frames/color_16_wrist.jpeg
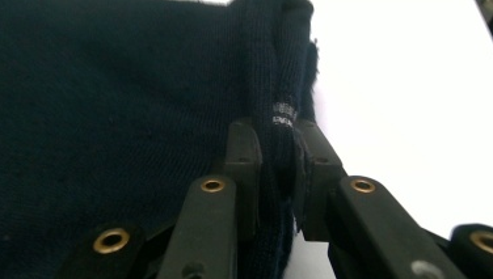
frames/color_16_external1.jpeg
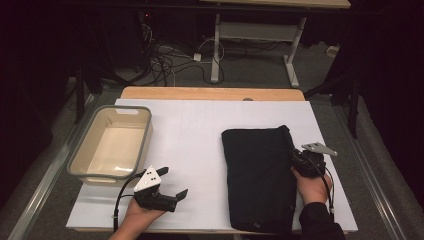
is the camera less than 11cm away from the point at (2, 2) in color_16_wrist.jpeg no
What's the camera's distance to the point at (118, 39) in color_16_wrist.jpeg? approximately 17.8cm
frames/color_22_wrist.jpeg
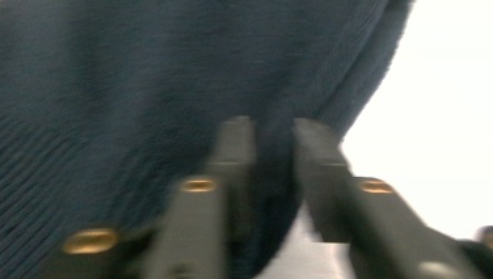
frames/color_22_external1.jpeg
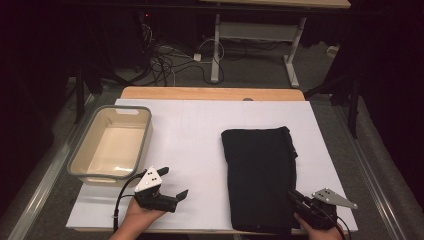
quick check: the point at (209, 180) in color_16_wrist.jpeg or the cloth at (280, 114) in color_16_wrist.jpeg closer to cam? the point at (209, 180) in color_16_wrist.jpeg
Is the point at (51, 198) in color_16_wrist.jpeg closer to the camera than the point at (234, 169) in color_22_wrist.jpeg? no
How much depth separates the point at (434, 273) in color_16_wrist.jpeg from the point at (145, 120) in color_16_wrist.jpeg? approximately 10.8cm
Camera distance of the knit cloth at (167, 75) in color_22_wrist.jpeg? approximately 12.2cm
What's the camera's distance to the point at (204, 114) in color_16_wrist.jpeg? approximately 15.9cm
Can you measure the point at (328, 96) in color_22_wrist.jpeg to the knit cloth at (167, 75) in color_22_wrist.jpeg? approximately 6.8cm
